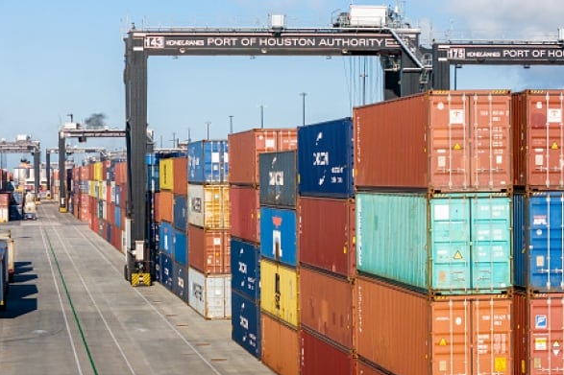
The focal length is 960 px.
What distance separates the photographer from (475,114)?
24858 mm

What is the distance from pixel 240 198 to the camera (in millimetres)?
45390

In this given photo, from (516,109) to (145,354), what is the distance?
24308 mm

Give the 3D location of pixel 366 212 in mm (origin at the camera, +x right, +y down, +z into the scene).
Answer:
(2483, 733, 28381)

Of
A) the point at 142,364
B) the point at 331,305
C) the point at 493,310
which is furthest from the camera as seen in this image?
the point at 142,364

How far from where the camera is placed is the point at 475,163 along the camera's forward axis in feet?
81.5

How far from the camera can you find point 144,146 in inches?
2700

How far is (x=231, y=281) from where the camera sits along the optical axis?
50.2 m

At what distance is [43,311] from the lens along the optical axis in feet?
190

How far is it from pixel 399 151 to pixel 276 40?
39864 mm

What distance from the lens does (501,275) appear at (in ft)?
81.7

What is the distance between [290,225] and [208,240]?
55.8 feet

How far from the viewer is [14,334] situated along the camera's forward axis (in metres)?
49.5

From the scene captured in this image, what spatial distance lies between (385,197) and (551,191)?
4500 millimetres

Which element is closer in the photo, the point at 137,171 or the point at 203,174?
the point at 203,174

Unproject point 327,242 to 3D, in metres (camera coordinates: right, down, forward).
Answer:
(1.48, 1.80, 31.75)

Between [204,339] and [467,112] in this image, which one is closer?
[467,112]

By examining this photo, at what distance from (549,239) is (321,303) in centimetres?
974

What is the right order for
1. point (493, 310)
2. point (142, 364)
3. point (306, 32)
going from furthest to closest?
point (306, 32), point (142, 364), point (493, 310)

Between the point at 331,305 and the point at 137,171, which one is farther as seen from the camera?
the point at 137,171

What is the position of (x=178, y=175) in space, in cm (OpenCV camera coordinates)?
(-674, -75, 6227)

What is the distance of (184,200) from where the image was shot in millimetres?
59610

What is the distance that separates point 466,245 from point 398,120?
393cm
